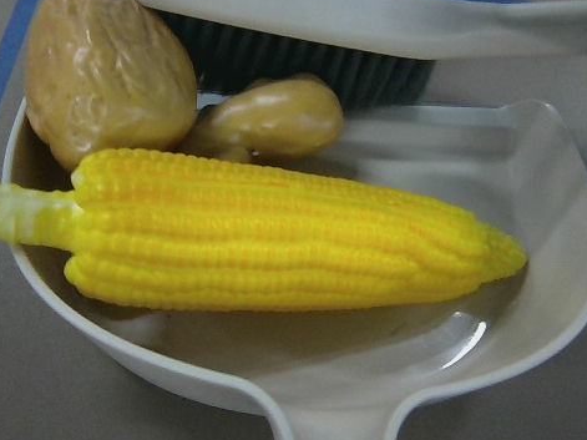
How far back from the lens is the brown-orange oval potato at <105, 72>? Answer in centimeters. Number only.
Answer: 18.4
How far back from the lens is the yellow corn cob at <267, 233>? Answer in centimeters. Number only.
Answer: 19.0
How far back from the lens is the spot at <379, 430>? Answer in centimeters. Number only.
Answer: 15.0
